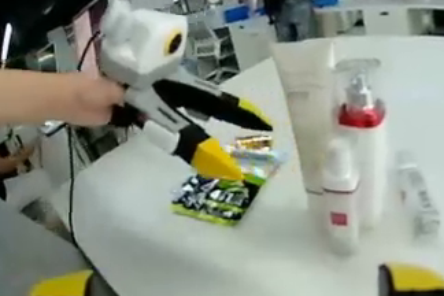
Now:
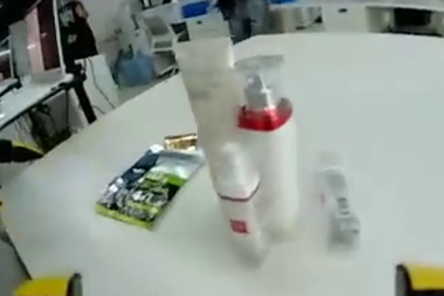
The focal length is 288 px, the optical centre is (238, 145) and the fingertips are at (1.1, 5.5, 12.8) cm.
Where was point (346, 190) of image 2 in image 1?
[425, 185]
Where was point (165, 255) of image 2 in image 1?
[251, 250]
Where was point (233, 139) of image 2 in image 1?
[337, 136]
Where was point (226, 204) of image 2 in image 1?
[324, 199]
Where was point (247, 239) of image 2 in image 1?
[344, 231]
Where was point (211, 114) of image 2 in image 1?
[310, 113]
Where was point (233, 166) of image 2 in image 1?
[340, 161]
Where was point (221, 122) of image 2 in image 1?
[322, 120]
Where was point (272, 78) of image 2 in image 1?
[371, 79]
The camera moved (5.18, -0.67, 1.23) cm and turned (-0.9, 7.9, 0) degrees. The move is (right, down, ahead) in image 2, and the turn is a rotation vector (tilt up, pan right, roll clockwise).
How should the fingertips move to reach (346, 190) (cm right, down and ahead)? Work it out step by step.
Same point in image 1: (425, 185)
Lens distortion: too large to triangulate
Depth by eye ≈ 26.5 cm
Right of the camera ≈ 10.6 cm
Down from the camera ≈ 4.5 cm
Offset = (right, down, depth) - fingertips = (10.6, 4.5, 26.5) - (1.1, 5.5, 12.8) = (9.5, -1.0, 13.7) cm
Would the fingertips close on that exact spot? no
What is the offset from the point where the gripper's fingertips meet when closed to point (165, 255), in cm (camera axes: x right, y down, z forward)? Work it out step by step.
Same point in image 1: (251, 250)
Lens distortion: too large to triangulate
Depth by eye ≈ 27.4 cm
Right of the camera ≈ -7.6 cm
Down from the camera ≈ 11.4 cm
Offset = (right, down, depth) - fingertips = (-7.6, 11.4, 27.4) - (1.1, 5.5, 12.8) = (-8.7, 5.9, 14.6) cm
Would the fingertips close on that exact spot? no
